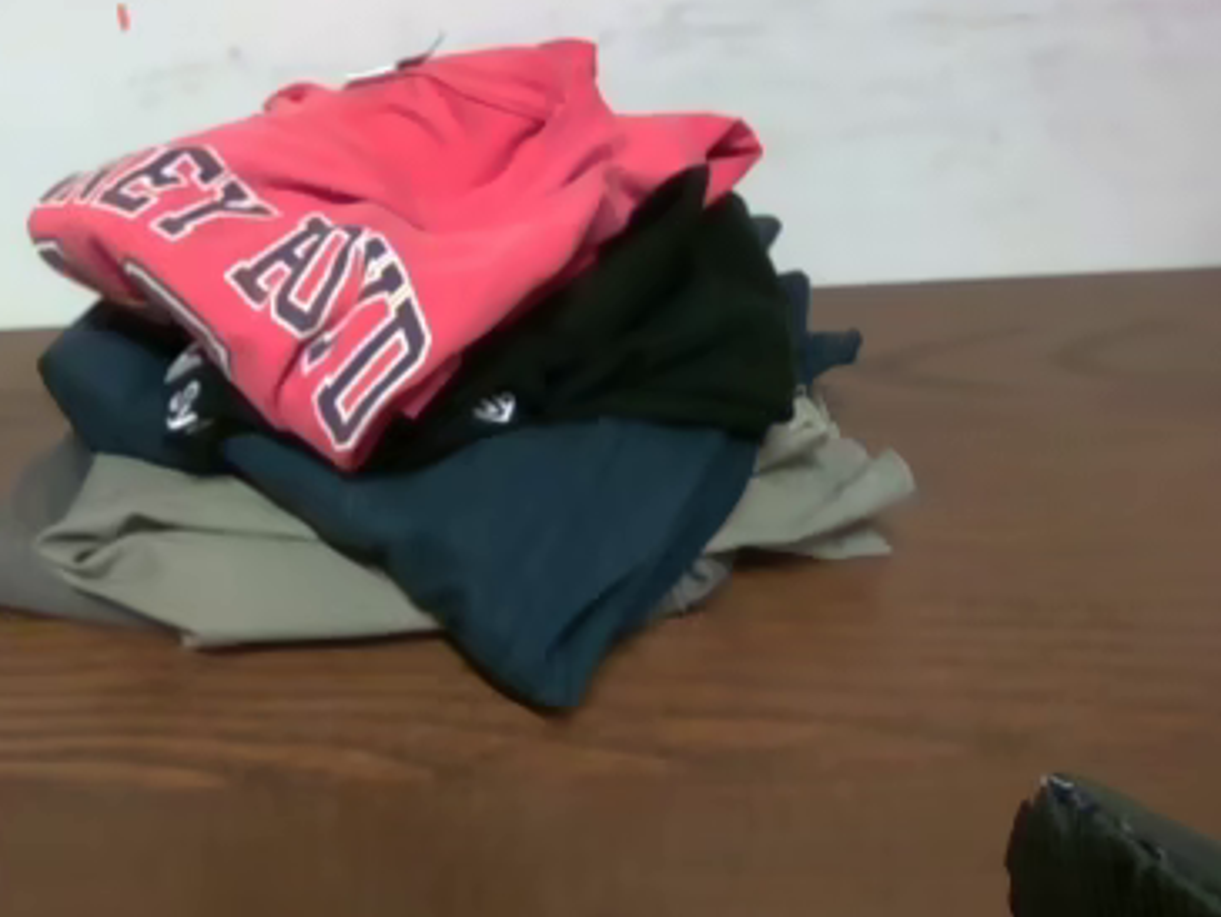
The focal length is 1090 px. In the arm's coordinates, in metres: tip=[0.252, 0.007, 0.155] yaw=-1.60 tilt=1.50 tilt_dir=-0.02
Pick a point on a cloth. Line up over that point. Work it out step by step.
Cloth: at (339, 232)
Where the gripper would land: below the picture
Error right in the picture ~ -0.052 m
Error up in the picture ~ 0.263 m
Picture right, in the arm's axes = (cos(yaw), sin(yaw)) = (cos(-1.60), sin(-1.60)) = (-0.029, -1.000)
Picture up, in the arm's axes = (-sin(yaw), cos(yaw)) = (1.000, -0.029)
Move = error right * picture right + error up * picture up = -0.052 * (-0.029, -1.000) + 0.263 * (1.000, -0.029) = (0.265, 0.044) m
Goal = tip + move = (0.252, 0.007) + (0.265, 0.044) = (0.517, 0.051) m
Length of the move = sqrt(0.265**2 + 0.044**2) = 0.269 m
Lined up before the move (within 0.02 m)? 0.269 >= 0.02, so no
